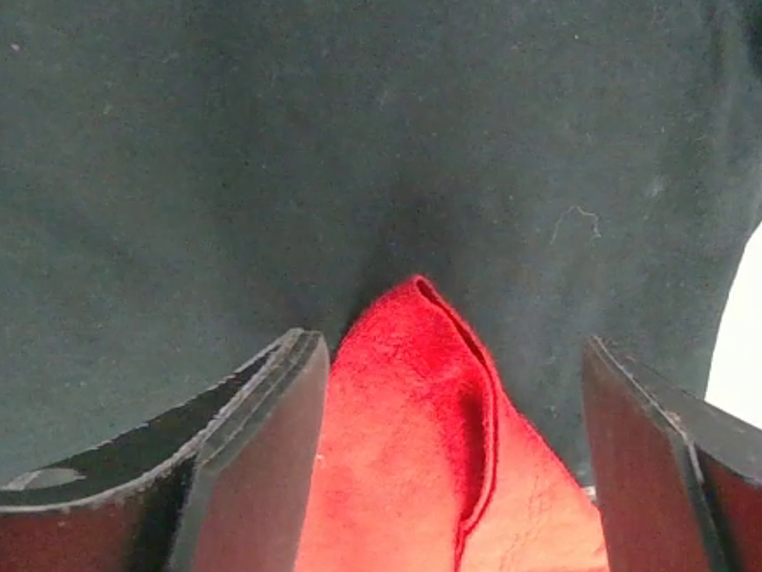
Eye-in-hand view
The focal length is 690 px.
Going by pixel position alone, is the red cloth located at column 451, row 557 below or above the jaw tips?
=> below
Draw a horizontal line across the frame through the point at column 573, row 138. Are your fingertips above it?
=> no
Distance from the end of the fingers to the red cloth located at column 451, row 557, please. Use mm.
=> 89 millimeters
